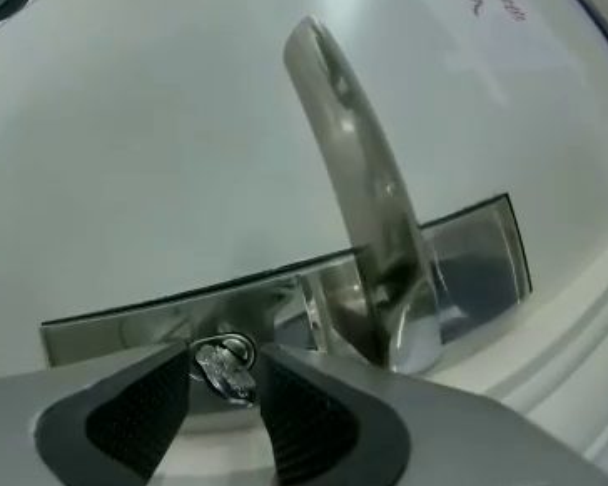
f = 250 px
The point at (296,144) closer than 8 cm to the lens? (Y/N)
N
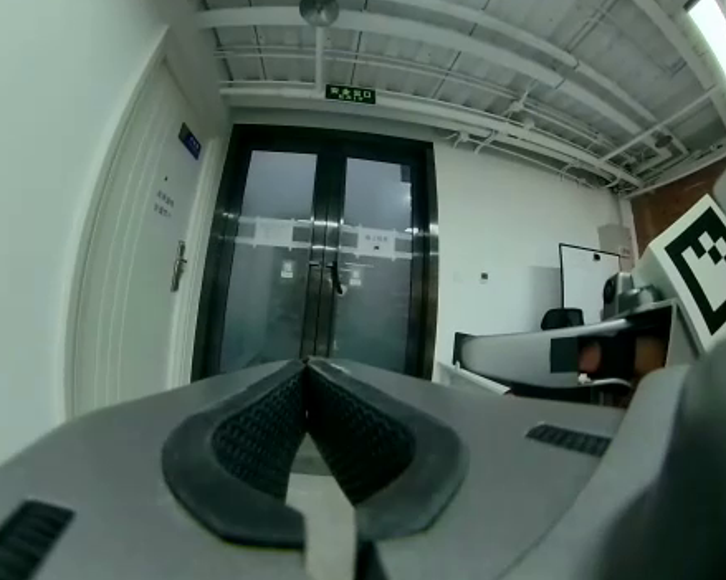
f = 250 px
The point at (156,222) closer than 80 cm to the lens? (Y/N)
N
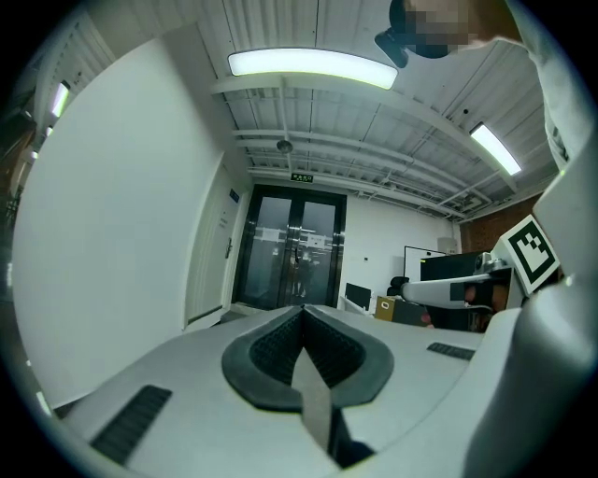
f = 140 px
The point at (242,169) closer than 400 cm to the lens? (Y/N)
Y
